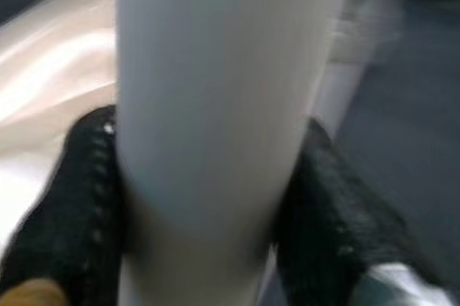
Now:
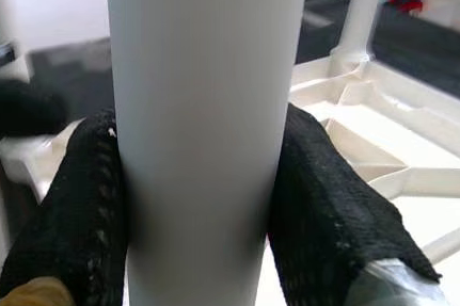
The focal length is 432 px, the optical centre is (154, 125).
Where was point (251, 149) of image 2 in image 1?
moved
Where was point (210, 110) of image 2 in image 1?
moved
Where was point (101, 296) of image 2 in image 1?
on the gripper
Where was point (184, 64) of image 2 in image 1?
moved
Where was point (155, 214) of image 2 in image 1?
on the gripper
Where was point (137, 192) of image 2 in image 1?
on the gripper
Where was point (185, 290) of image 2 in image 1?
moved
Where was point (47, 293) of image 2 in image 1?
on the gripper
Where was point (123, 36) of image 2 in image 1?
moved
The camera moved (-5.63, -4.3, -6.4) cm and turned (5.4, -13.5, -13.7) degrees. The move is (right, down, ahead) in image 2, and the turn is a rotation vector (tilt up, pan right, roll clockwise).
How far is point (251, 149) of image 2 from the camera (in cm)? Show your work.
Same point in image 1: it moved, so can't triangulate
Depth by eye ≈ 7.0 cm
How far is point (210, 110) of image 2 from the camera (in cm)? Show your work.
Same point in image 1: it moved, so can't triangulate
Depth by eye ≈ 6.6 cm
